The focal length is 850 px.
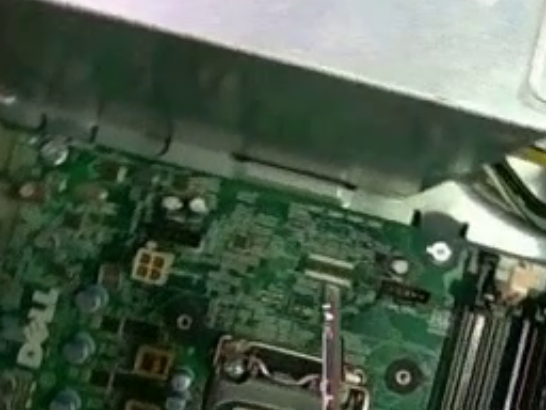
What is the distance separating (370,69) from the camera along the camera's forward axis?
0.468ft

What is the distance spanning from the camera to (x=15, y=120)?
0.290 metres

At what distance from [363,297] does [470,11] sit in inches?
5.98

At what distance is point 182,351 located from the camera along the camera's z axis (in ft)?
0.914

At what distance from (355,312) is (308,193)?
0.043 meters

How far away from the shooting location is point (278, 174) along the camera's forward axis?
11.35 inches

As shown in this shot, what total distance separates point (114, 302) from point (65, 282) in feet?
0.057

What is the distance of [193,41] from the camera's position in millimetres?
145

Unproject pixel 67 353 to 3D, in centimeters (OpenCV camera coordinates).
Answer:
(-6.6, 4.8, 27.0)

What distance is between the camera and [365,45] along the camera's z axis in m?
0.143

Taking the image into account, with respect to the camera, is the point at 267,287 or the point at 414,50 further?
the point at 267,287

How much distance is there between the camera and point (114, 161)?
283mm

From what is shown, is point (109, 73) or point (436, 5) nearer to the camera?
point (436, 5)

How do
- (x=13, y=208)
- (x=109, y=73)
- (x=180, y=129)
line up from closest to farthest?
(x=109, y=73), (x=180, y=129), (x=13, y=208)

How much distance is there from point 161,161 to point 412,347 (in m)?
0.104

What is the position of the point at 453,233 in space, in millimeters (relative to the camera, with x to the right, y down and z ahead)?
(62, 10, 293)

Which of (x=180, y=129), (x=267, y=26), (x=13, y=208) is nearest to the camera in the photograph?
(x=267, y=26)

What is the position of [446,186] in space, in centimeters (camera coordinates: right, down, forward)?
(6.1, -0.6, 29.5)

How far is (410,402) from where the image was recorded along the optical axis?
27.9 centimetres

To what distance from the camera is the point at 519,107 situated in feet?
0.468

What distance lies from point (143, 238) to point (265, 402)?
0.221ft

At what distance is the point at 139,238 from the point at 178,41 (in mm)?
142
